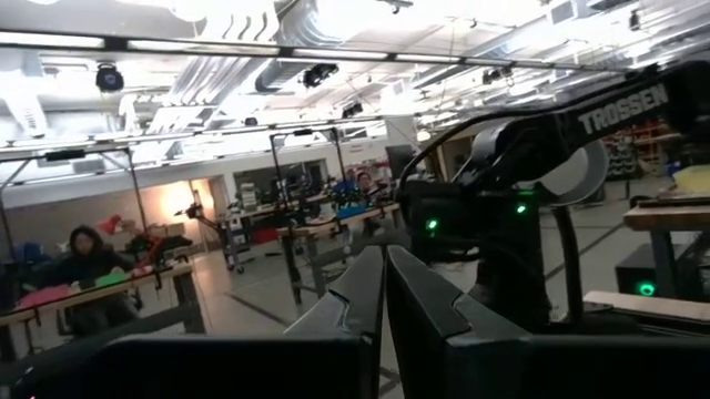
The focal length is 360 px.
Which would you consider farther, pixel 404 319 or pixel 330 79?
pixel 330 79

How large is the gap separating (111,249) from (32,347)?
722 millimetres

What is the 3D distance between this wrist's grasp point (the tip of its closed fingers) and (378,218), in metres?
3.88

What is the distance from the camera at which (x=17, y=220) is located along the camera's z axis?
3.48 m

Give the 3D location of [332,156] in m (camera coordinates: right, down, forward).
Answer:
(-0.369, -0.677, 5.329)

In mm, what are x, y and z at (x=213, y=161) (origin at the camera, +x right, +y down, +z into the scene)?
(-2093, -602, 5225)

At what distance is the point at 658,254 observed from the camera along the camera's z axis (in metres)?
1.49

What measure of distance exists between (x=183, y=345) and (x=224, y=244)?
5565 mm

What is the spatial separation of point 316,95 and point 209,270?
3.02 meters

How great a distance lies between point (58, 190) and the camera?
3806 mm

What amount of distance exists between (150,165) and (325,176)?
7.894ft

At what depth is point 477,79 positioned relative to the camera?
216.43 inches

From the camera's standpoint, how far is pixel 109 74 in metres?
3.77

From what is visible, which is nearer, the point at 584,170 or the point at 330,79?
the point at 584,170

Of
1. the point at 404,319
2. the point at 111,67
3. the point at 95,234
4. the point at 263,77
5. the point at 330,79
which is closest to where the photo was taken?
the point at 404,319

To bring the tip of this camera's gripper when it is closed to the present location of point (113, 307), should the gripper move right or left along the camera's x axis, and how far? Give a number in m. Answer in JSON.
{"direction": "left", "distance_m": 1.714}

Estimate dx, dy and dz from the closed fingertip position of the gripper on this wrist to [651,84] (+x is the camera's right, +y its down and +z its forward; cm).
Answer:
(23.8, -11.8, 19.0)

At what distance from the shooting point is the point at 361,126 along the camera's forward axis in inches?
213.14

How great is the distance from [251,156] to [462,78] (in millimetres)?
3418

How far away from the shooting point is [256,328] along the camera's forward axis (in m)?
3.51

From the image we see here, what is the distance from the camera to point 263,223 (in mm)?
5358

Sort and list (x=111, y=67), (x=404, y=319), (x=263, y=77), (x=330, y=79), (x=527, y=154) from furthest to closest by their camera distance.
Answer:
(x=330, y=79) → (x=263, y=77) → (x=111, y=67) → (x=527, y=154) → (x=404, y=319)

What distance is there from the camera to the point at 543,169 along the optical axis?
343 millimetres

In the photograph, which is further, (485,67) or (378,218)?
(485,67)

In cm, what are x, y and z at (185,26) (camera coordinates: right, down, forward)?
(-135.6, -139.8, 281.6)

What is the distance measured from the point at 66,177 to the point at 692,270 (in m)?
5.29

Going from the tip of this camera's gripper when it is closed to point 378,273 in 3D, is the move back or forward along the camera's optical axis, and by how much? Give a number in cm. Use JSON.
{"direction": "back", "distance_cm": 2.6}
